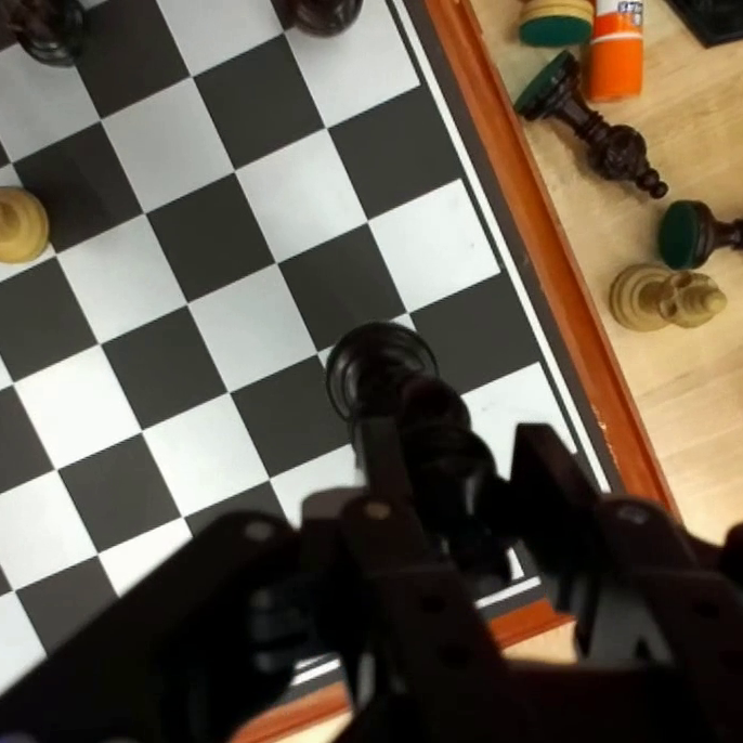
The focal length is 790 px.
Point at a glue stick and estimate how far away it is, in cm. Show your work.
Pixel: (618, 47)
Edge pixels: (590, 50), (642, 51)
Span in the image = sqrt((642 - 590)**2 + (51 - 50)**2) = 52 px
Real span ~ 1.9 cm
Depth = focal length * real span / span in the image = 790 * 1.9 / 52 = 28.9 cm
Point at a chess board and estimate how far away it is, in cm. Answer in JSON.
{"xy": [248, 158], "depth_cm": 31.1}
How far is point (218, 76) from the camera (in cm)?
30.7
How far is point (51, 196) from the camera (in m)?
0.315
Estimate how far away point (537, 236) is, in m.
0.315
